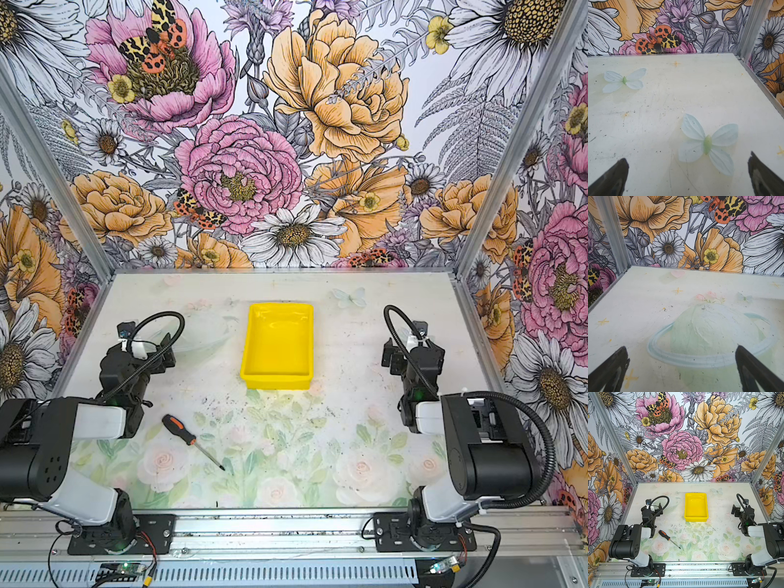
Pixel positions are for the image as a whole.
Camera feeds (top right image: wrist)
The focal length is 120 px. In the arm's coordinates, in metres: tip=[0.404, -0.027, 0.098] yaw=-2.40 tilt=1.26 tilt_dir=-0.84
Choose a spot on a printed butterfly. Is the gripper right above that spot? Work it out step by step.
Printed butterfly: at (707, 144)
Spot straight below the gripper: (685, 189)
Error right in the image ≈ 0.038 m
Error up in the image ≈ 0.058 m
Image right, in the arm's axes = (cos(yaw), sin(yaw)) = (cos(-2.40), sin(-2.40)) = (-0.737, -0.675)
Image up, in the arm's axes = (-sin(yaw), cos(yaw)) = (0.675, -0.737)
Move = error right × image right + error up × image up = 0.038 × (-0.737, -0.675) + 0.058 × (0.675, -0.737) = (0.011, -0.068) m
Goal = tip + move = (0.404, -0.027) + (0.011, -0.068) = (0.415, -0.095) m
Distance to move = √(0.011² + (-0.068)²) = 0.069 m
Lined up (within 0.02 m)? 0.069 ≥ 0.02, so no
